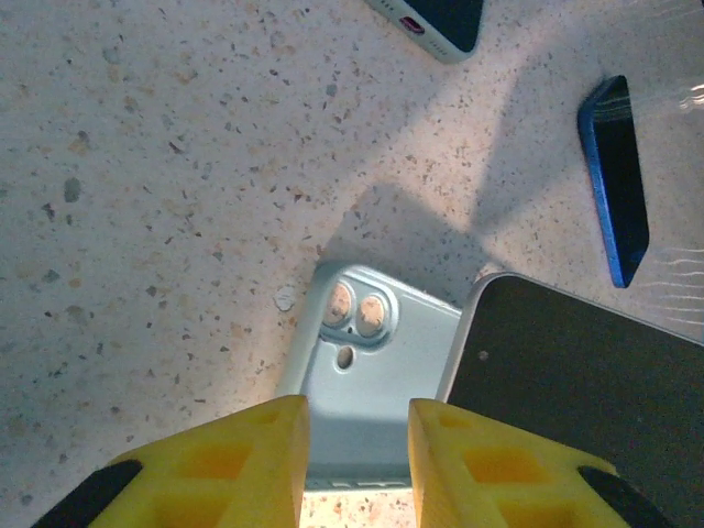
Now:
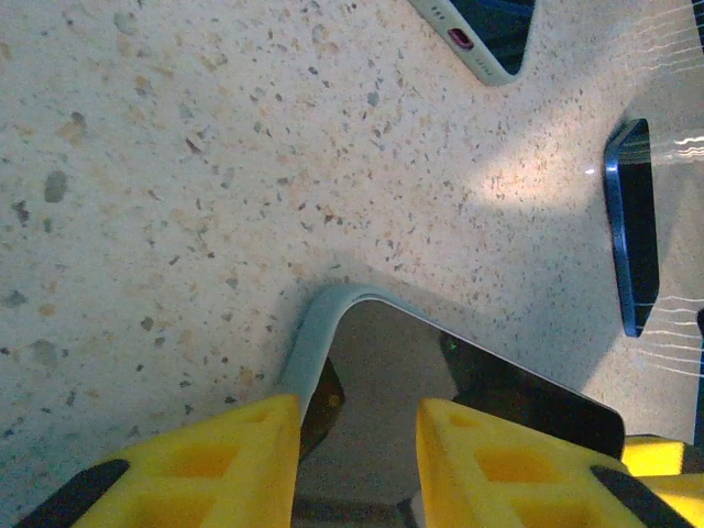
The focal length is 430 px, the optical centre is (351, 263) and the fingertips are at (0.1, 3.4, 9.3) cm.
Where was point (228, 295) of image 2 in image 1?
[215, 265]
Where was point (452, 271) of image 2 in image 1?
[420, 235]
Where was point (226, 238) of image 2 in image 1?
[209, 219]
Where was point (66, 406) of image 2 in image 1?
[96, 354]
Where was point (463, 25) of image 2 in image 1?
[412, 13]
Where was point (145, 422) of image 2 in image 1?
[157, 367]
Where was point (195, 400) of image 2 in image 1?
[195, 349]
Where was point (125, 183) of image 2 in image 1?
[124, 182]
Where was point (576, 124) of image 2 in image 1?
[547, 89]
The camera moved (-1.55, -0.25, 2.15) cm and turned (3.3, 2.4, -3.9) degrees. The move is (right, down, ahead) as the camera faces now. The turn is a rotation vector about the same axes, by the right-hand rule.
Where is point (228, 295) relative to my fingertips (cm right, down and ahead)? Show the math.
Same point in image 1: (215, 265)
Lens distortion: small
Without the rotation = (215, 265) rotated by (-3.3, -2.4, 3.9) degrees = (194, 280)
Disparity in x = 194 - 228 = -34 px
Pixels from centre = 194 - 351 = -157 px
Depth = (focal length * move right - pixels from centre * move ahead) / disparity = (430 * (-1.55) - (-157) * 2.15) / (-34) = (-666.5 - (-337.55)) / (-34) = -328.95 / (-34) = 9.7 cm
Right of the camera = (x - centre x) * depth / focal length = (228 - 351) * 9.7 / 430 = -2.8 cm
Down from the camera = (y - centre y) * depth / focal length = (295 - 263) * 9.7 / 430 = 0.7 cm
From the fingertips = (right, down, depth) - fingertips = (-2.8, 0.7, 9.7) - (0.1, 3.4, 9.3) = (-2.9, -2.7, 0.4) cm
If I closed now, would that point be between the fingertips? no
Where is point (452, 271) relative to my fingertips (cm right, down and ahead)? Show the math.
Same point in image 1: (420, 235)
Lens distortion: small
Without the rotation = (420, 235) rotated by (-3.3, -2.4, 3.9) degrees = (402, 264)
Disparity in x = 402 - 452 = -50 px
Pixels from centre = 402 - 351 = 51 px
Depth = (focal length * move right - pixels from centre * move ahead) / disparity = (430 * (-1.55) - 51 * 2.15) / (-50) = (-666.5 - 109.65) / (-50) = -776.15 / (-50) = 15.5 cm
Right of the camera = (x - centre x) * depth / focal length = (452 - 351) * 15.5 / 430 = 3.6 cm
Down from the camera = (y - centre y) * depth / focal length = (271 - 263) * 15.5 / 430 = 0.3 cm
From the fingertips = (right, down, depth) - fingertips = (3.6, 0.3, 15.5) - (0.1, 3.4, 9.3) = (3.5, -3.1, 6.2) cm
If I closed now, would that point be between the fingertips? no
